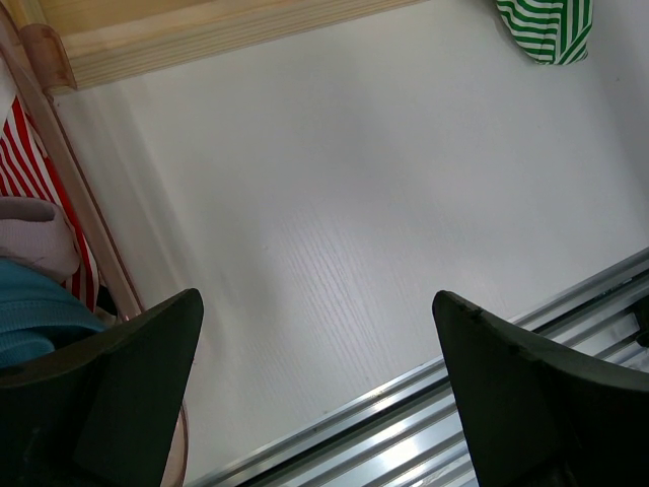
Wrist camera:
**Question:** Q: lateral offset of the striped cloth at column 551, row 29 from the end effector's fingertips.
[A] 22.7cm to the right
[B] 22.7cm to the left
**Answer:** [A]

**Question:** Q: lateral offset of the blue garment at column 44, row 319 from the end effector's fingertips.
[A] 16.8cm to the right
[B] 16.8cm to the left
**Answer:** [B]

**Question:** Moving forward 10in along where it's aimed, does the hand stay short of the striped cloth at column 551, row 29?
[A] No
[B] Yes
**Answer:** [B]

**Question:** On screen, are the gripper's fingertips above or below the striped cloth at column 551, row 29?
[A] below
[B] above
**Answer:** [A]

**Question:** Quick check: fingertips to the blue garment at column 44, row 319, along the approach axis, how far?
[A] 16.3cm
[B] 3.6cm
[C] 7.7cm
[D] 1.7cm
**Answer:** [B]

